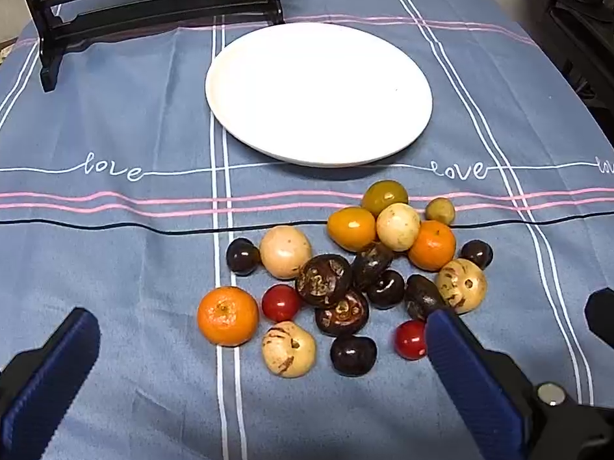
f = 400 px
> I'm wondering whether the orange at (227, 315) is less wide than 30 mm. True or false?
False
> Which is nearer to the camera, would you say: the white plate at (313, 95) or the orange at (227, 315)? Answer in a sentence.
Looking at the white plate at (313, 95) and the orange at (227, 315), the camera sits closer to the orange.
